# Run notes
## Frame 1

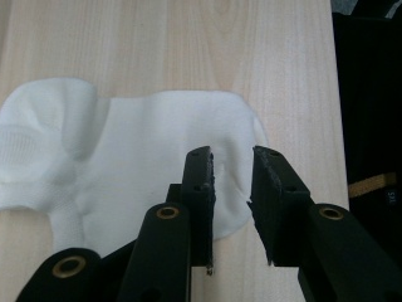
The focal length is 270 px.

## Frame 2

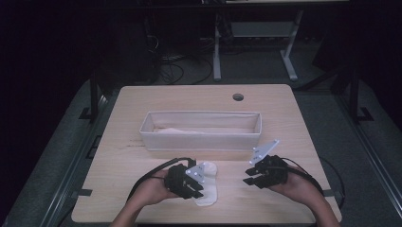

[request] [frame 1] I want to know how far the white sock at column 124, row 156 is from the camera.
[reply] 0.152 m
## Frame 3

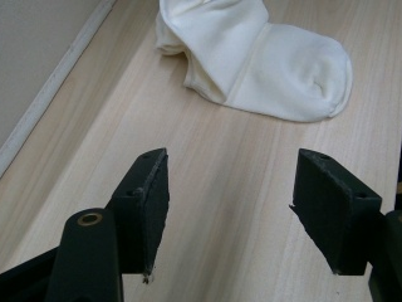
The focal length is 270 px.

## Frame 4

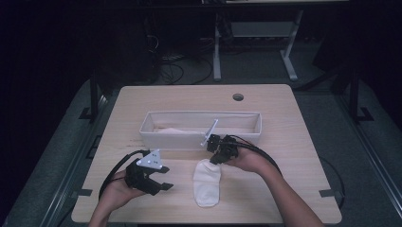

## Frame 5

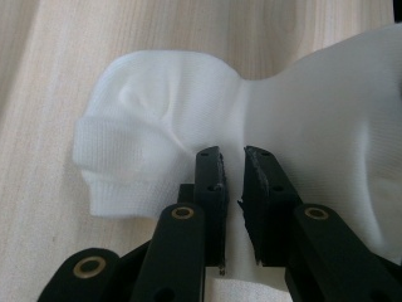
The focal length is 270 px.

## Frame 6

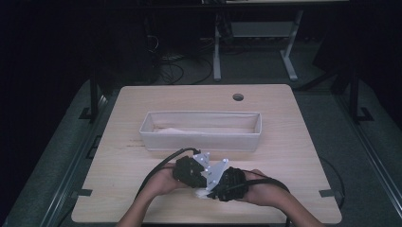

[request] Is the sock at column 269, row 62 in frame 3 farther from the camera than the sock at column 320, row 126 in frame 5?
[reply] Yes
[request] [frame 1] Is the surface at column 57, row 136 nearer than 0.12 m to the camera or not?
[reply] No
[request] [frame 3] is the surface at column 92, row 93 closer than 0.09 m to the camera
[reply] No
